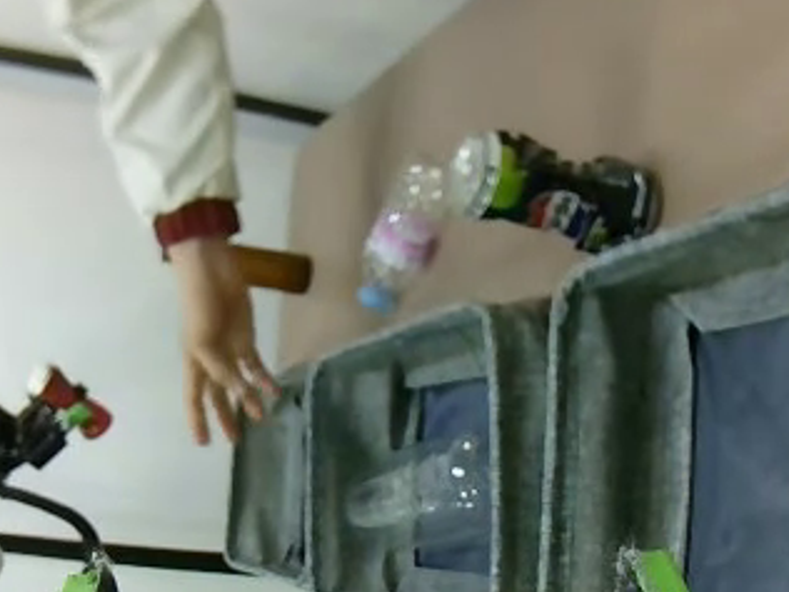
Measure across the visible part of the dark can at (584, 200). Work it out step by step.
True size ~ 14.0 cm
Endpoints: (452, 166), (657, 220)
Apparent size = sqrt((657 - 452)**2 + (220 - 166)**2) = 212 px
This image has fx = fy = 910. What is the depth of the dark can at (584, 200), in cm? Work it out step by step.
Depth = focal length * true size / apparent size = 910 * 14.0 / 212 = 60.1 cm
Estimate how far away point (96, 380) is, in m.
1.635
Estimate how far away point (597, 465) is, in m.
0.496
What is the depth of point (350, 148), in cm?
111.2
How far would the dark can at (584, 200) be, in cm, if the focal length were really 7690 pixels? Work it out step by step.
Depth = focal length * true size / apparent size = 7690 * 14.0 / 212 = 507.8 cm
